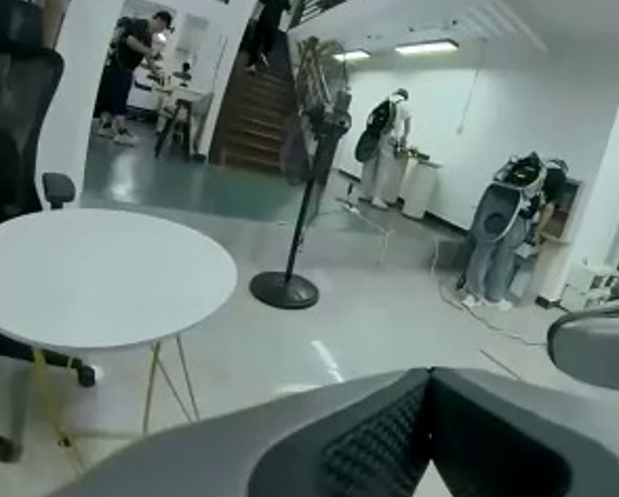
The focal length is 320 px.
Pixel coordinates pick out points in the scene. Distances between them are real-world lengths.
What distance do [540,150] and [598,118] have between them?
0.69 meters

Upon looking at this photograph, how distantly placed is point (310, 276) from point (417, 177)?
2257 mm

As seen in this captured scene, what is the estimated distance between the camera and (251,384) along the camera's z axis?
1271mm

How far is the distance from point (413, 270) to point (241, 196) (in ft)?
5.39

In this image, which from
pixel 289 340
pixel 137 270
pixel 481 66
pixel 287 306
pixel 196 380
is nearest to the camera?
pixel 137 270

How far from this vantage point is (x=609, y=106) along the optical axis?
184.5cm

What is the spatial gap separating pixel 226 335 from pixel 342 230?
4.366 ft

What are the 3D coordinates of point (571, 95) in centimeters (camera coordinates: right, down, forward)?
(249.8, -155.5, 218.5)

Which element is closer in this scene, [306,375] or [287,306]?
[306,375]

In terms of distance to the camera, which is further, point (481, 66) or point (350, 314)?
point (481, 66)

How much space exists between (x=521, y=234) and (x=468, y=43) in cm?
309.8

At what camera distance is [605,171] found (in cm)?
204.8

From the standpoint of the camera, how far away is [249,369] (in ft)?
4.41

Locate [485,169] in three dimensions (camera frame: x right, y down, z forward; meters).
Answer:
(1.970, -0.916, 3.170)

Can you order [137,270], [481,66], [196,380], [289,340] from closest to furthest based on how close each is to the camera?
1. [137,270]
2. [196,380]
3. [289,340]
4. [481,66]

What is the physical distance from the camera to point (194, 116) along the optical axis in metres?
3.38

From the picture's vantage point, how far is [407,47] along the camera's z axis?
3.69 metres

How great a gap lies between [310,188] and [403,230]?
5.110 feet

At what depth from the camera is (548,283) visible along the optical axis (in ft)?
8.11

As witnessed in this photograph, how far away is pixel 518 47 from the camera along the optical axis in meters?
2.72

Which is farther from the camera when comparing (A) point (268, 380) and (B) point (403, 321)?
(B) point (403, 321)

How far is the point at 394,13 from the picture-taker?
136.77 inches

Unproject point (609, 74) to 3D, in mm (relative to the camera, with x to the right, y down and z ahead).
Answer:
(2698, -1684, 1806)
